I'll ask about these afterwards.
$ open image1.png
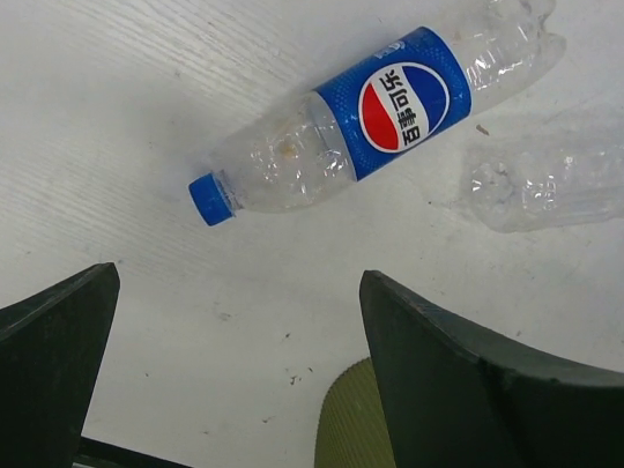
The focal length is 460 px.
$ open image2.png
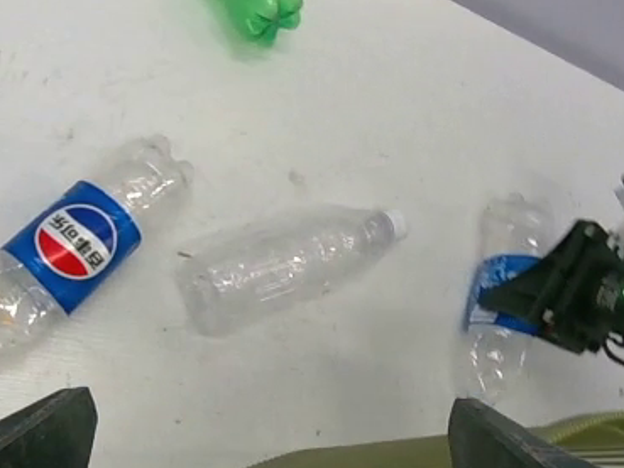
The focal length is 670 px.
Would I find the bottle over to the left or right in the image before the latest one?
right
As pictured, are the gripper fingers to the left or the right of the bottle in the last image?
right
